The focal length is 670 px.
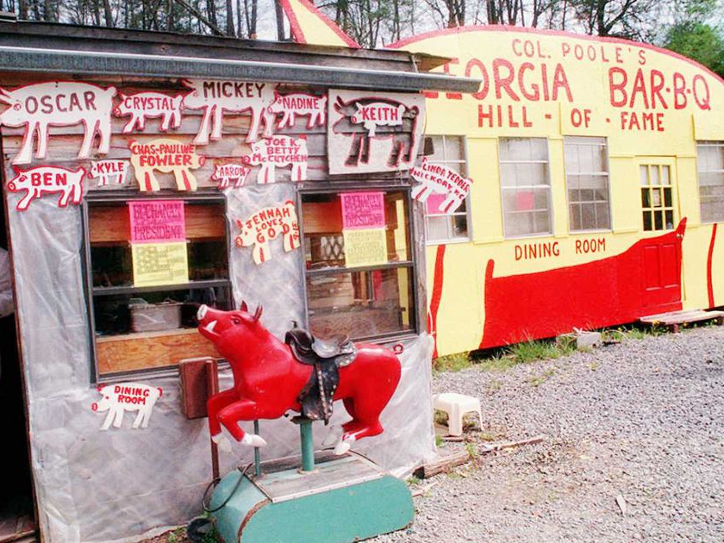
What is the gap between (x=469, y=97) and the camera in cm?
882

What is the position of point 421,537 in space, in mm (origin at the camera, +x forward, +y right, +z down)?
(4187, 360, 1641)

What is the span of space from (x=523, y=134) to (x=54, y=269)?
7.11 m

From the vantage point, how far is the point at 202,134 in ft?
14.1

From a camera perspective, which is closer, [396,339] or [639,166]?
[396,339]

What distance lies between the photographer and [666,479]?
4897mm

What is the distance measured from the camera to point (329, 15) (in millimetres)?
21975

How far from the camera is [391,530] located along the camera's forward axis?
4.17 metres

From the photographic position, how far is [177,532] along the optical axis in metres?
4.19

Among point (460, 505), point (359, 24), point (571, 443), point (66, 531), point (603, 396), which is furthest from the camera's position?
point (359, 24)

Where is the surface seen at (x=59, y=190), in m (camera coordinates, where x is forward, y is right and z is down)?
(3.90, -1.80, -0.48)

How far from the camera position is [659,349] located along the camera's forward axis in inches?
368

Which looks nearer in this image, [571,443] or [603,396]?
[571,443]

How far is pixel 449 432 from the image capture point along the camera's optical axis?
5969 millimetres

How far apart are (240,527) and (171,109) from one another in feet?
8.40

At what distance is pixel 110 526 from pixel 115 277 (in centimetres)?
153

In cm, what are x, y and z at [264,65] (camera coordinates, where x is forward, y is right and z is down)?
(423, -62, -131)

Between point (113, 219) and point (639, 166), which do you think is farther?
point (639, 166)

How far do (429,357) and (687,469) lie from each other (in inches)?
79.4

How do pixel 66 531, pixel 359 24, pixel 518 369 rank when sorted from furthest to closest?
pixel 359 24, pixel 518 369, pixel 66 531

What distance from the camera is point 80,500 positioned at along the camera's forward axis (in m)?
3.95

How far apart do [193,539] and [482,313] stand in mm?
5810

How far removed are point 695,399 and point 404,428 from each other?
3.46m
